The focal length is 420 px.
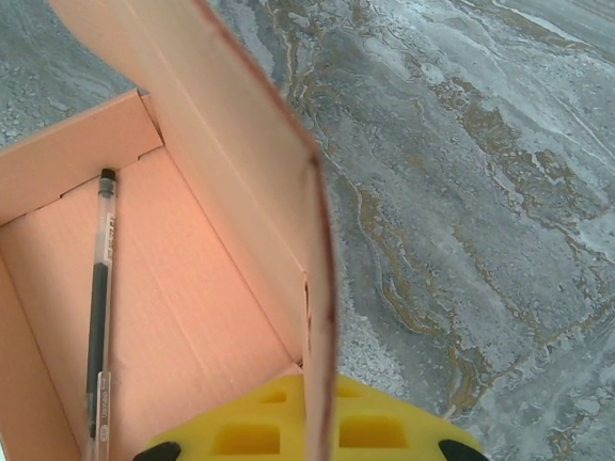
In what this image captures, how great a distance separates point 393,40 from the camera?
0.274m

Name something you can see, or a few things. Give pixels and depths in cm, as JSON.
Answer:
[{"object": "pen", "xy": [97, 322], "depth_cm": 19.6}]

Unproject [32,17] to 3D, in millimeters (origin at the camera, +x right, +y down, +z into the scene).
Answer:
(-176, -136, 264)

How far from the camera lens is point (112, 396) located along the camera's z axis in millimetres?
188

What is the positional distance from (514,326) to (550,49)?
0.190 m

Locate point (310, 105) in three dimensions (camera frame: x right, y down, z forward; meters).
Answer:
(0.001, -0.076, 0.253)

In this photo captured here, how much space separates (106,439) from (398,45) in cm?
27.6

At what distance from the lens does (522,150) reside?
0.250 meters

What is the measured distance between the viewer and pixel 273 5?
0.278 meters

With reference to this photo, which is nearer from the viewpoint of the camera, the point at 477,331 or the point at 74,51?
the point at 477,331

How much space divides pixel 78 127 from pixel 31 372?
4.49 inches

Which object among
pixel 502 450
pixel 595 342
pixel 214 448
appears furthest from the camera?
pixel 595 342

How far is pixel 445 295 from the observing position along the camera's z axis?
0.711 feet

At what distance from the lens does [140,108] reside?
208mm

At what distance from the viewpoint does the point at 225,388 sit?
19.1 centimetres

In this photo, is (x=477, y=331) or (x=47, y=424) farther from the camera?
(x=477, y=331)

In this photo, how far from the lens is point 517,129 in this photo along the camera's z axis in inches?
10.03

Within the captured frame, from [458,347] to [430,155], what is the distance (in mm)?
109
